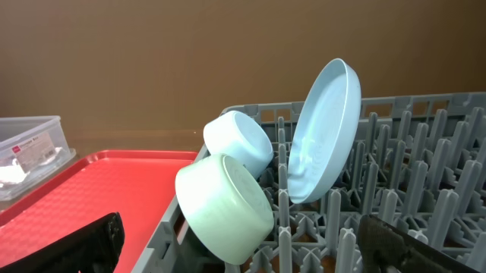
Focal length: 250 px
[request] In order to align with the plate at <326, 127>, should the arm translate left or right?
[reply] right
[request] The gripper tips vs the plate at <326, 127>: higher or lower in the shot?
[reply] lower
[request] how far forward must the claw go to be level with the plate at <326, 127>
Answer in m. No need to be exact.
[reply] 0.24 m
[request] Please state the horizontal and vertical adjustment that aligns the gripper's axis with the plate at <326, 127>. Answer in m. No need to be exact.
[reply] right by 0.12 m; down by 0.06 m
